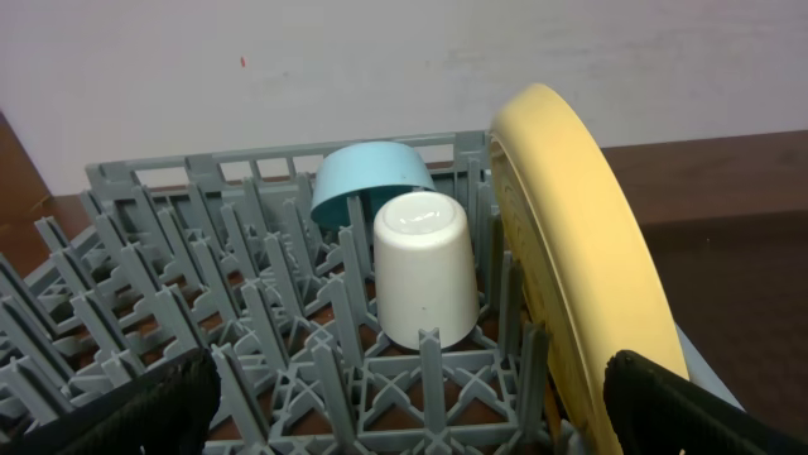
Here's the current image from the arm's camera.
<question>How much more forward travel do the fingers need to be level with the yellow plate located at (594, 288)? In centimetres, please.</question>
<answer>2.8 centimetres</answer>
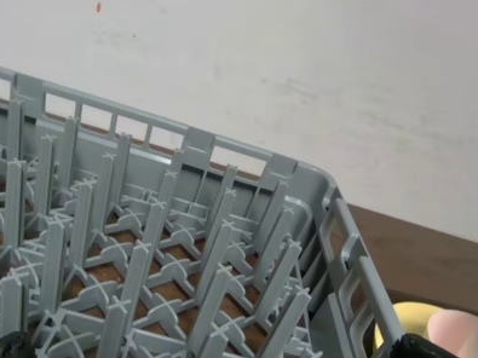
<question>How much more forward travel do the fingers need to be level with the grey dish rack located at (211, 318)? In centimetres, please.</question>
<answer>14.2 centimetres</answer>
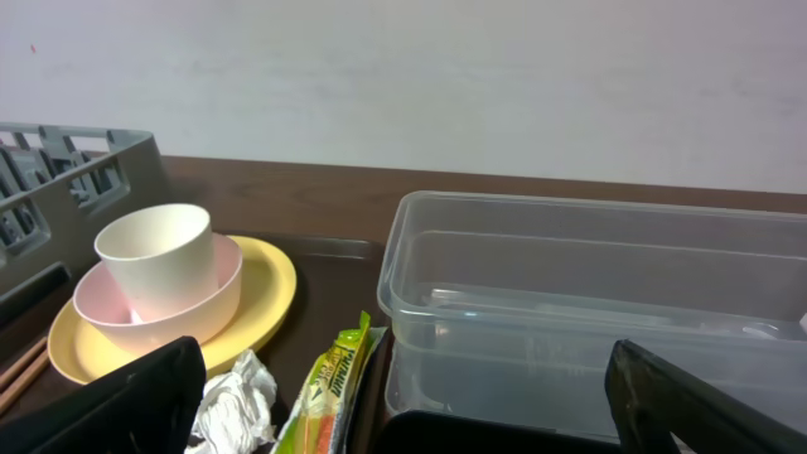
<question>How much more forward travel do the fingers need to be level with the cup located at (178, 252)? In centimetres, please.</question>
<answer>16.8 centimetres</answer>
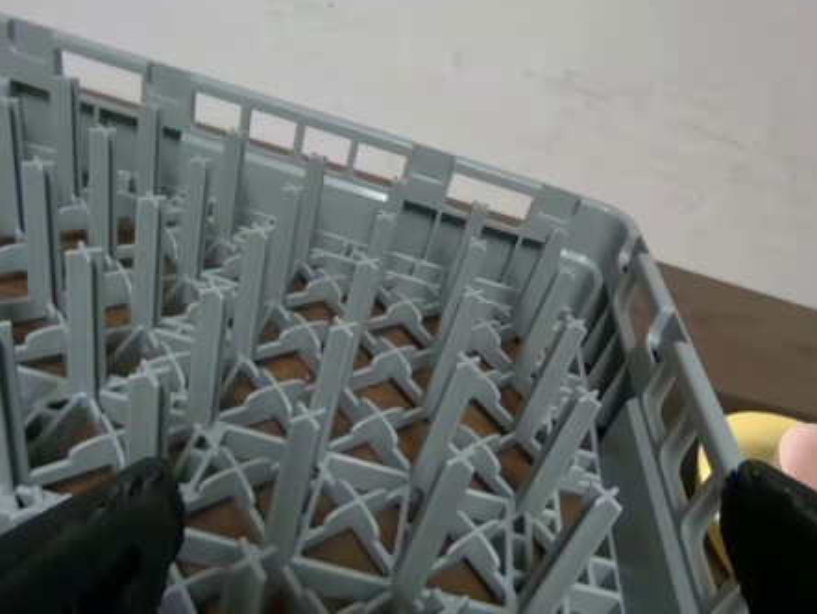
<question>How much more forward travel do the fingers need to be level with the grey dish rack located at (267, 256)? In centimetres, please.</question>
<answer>20.2 centimetres</answer>
